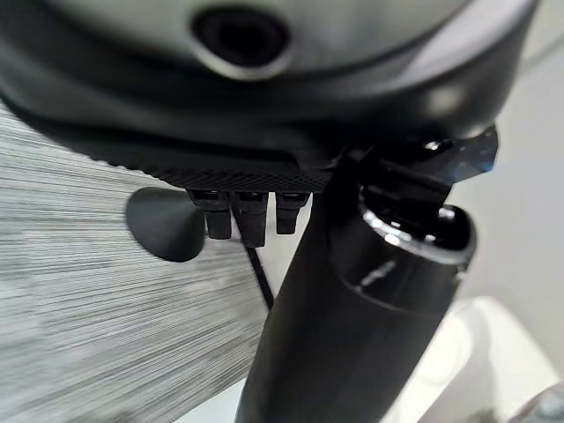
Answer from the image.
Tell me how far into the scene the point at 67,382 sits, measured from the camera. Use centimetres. Close to 48.4 centimetres.
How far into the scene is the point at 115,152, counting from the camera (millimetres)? 64 millimetres, roughly.
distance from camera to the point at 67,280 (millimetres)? Roughly 551 millimetres.
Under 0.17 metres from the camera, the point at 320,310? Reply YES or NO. YES
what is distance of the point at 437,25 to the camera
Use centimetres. I'd estimate 4.5 centimetres.
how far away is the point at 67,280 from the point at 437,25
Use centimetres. 72.4 centimetres
